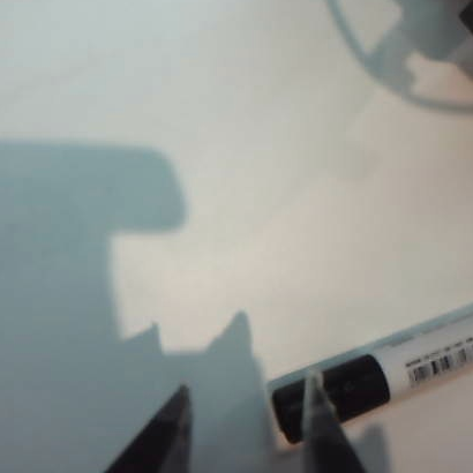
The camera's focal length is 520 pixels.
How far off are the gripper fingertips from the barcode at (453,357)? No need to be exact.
0.08 metres.
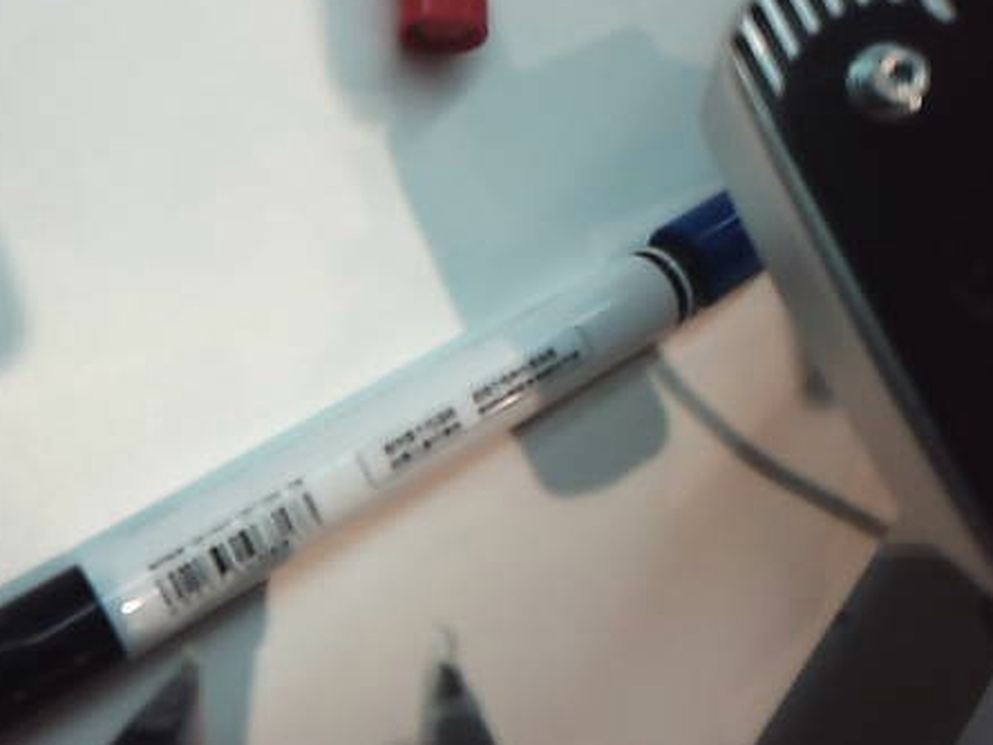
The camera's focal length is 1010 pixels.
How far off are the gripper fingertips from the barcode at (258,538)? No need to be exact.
0.05 metres.
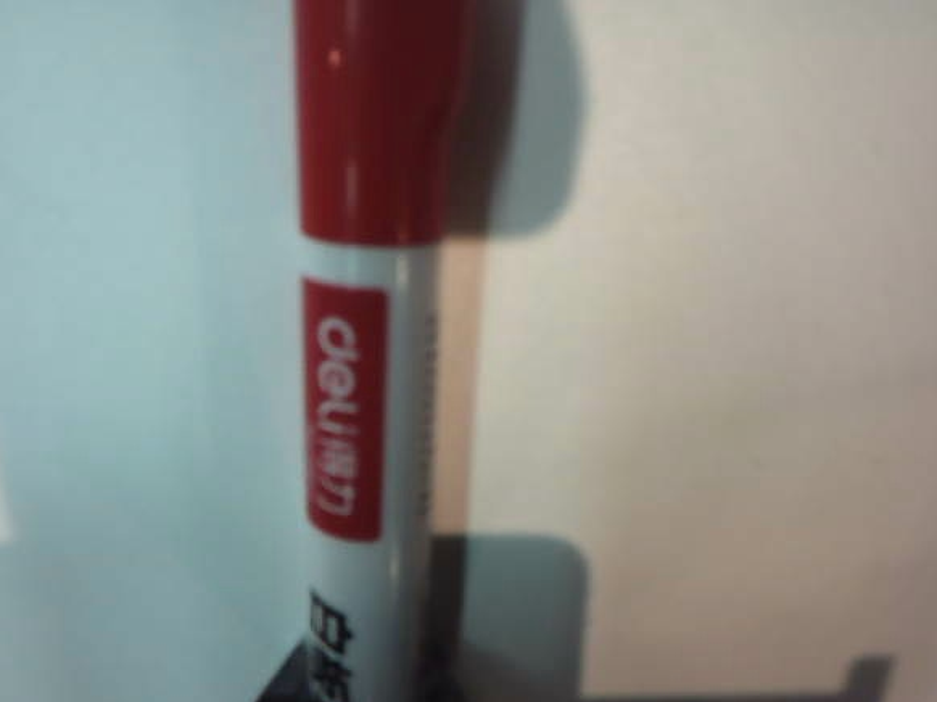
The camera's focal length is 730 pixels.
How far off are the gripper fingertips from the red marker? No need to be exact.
0.07 metres.
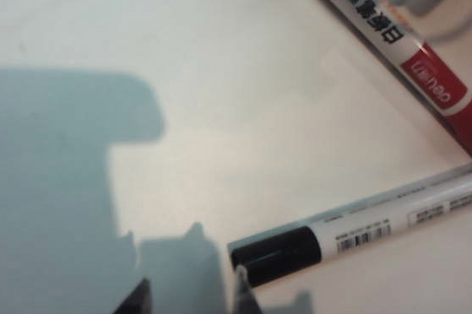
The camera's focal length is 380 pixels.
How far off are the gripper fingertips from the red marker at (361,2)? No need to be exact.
0.13 metres.
